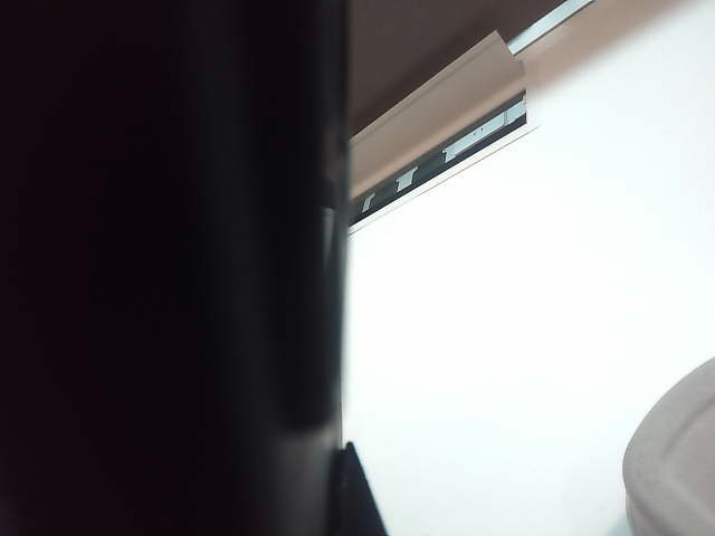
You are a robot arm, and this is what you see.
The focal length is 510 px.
Question: So is the surface at 518,400 further from the camera than 7.6 inches, would you say? (yes/no)
Answer: yes

Question: Depth comparison between the surface at 577,270 and the surface at 618,109: which is farther?
Answer: the surface at 618,109

Question: Tell me the distance between the camera and the surface at 394,85. In inches, please.
Answer: approx. 23.7 inches

Question: Compute the depth of the surface at 417,315 in camera coordinates. In inches, please.
Answer: approx. 17.1 inches

Question: The surface at 394,85 is how far from the surface at 539,370? In inches, please.
Answer: approx. 16.0 inches

Question: Guess how far the surface at 448,279 is from the lens. In inches, please.
Answer: approx. 17.0 inches

